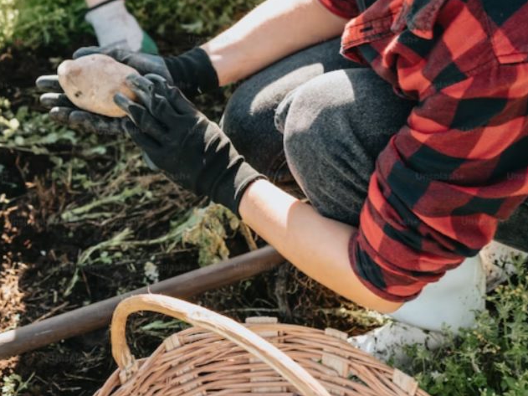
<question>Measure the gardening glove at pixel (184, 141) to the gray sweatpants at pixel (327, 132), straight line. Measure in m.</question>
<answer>That's roughly 0.16 m.</answer>
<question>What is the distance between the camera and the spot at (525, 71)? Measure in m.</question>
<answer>Around 1.24 m.</answer>
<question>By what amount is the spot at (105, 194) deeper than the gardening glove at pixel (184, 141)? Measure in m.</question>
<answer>0.48 m behind.</answer>
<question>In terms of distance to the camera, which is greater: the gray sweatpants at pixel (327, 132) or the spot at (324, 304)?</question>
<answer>The spot at (324, 304) is further away.</answer>
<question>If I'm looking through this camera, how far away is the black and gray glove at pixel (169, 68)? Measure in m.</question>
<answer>Estimated at 1.66 m.</answer>
